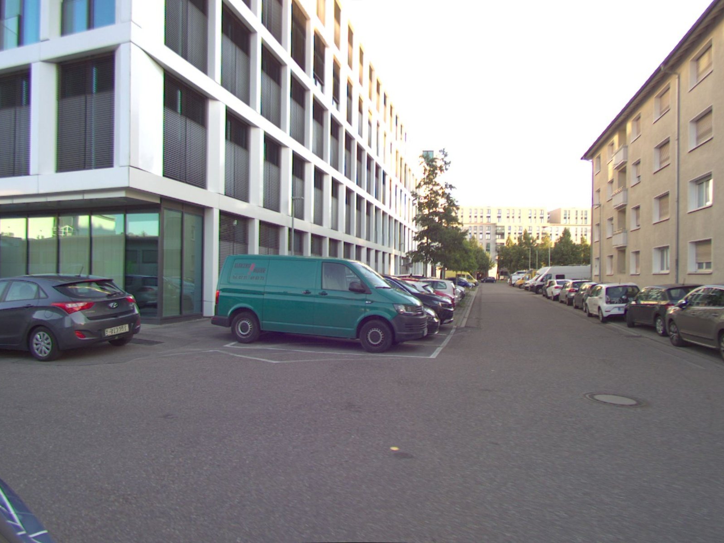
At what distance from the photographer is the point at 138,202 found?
12.3m

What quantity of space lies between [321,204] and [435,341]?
14766 mm

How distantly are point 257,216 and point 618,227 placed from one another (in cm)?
2656

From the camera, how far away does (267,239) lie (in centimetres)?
1874

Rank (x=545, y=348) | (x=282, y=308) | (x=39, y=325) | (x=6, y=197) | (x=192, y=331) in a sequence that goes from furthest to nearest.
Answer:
1. (x=6, y=197)
2. (x=192, y=331)
3. (x=545, y=348)
4. (x=282, y=308)
5. (x=39, y=325)

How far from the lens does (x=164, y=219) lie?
12.6 m

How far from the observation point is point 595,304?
62.4 ft

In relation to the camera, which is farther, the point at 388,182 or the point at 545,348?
the point at 388,182

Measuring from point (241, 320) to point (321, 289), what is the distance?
196 cm

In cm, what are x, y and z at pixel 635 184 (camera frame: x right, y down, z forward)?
(1705, -529, 2828)

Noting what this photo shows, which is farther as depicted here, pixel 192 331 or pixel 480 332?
pixel 480 332

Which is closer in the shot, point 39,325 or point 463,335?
point 39,325

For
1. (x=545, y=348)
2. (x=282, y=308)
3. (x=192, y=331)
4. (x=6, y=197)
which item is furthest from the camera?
(x=6, y=197)

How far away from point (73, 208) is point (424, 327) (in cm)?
1115

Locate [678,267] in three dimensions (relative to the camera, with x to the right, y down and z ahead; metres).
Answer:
(15.42, -0.19, 22.10)

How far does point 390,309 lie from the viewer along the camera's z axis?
29.8 feet

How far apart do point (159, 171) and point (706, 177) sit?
22.1 meters

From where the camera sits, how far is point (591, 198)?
3900cm

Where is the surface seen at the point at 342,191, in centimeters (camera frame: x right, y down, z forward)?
(-119, -476, 2749)

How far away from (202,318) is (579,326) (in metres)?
13.0

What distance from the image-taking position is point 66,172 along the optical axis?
11.4 meters

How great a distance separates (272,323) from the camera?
31.8ft

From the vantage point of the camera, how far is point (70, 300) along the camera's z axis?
7714 mm
